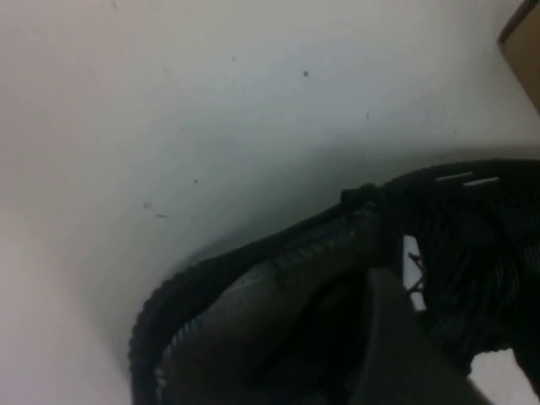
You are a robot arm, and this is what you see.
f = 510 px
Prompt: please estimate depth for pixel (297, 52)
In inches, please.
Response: It's 13.1 inches away.

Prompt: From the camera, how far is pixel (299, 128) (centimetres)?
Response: It's roughly 31.6 centimetres from the lens.

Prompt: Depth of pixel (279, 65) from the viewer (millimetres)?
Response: Roughly 328 millimetres from the viewpoint.

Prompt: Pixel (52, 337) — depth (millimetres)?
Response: About 278 millimetres from the camera.

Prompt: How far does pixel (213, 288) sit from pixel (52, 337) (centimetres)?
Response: It's about 9.9 centimetres.

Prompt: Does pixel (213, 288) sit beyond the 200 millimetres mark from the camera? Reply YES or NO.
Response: YES

